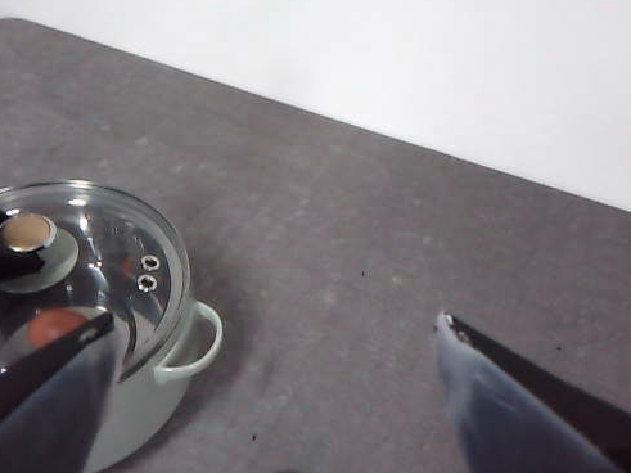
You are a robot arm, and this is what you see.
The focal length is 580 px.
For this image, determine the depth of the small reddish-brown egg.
0.500 meters.

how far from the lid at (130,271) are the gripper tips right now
0.439 meters.

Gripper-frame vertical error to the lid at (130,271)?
Down: 0.176 meters.

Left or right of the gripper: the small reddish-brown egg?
Left.

